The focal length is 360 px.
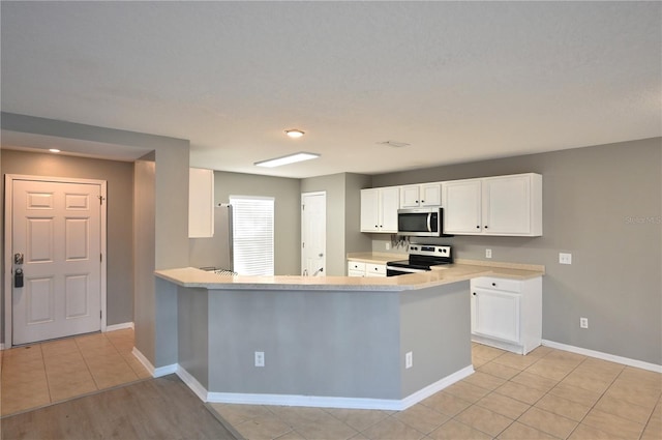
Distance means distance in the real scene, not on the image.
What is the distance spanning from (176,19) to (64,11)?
44cm

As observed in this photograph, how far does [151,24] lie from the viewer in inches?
62.3

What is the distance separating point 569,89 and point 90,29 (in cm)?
272

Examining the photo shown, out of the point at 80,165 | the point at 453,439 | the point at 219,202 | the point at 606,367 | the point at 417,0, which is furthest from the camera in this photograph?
the point at 219,202

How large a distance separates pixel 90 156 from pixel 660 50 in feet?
18.4

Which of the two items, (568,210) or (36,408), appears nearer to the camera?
(36,408)

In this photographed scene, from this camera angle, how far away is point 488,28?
1625mm

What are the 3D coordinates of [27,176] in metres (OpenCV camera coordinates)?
(-3.62, -0.52, 4.34)

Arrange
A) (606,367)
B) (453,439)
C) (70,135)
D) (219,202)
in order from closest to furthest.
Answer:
(453,439) < (70,135) < (606,367) < (219,202)

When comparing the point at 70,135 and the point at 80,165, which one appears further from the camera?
the point at 80,165

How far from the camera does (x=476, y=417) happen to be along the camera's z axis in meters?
2.77

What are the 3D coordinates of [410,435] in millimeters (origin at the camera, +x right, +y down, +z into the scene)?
(550, 1495, 2527)

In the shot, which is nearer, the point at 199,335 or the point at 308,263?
the point at 199,335

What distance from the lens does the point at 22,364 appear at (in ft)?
12.3

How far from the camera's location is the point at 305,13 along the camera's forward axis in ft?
4.95

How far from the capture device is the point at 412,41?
1.73 metres

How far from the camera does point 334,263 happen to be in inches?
255

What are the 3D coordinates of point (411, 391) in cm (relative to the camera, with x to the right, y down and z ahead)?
(65, 140, 296)

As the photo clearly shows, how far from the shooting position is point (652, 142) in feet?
12.1

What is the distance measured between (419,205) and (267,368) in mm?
3447

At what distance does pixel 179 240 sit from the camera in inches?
146

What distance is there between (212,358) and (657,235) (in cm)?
444

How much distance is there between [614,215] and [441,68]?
3.19 meters
